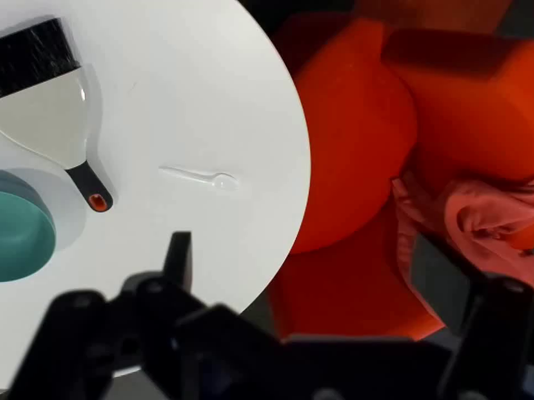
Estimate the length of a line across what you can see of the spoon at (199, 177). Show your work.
Actual size ~ 13.5 cm
Edges: (164, 171), (238, 184)
Size in pixels = sqrt((238 - 164)**2 + (184 - 171)**2) = 75 px
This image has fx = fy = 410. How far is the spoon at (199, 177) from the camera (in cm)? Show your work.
Depth = focal length * actual size / size in pixels = 410 * 13.5 / 75 = 73.8 cm
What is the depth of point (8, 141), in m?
0.59
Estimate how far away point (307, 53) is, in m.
1.00
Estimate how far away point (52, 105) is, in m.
0.55
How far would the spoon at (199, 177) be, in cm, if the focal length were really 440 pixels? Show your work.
Depth = focal length * actual size / size in pixels = 440 * 13.5 / 75 = 79.2 cm
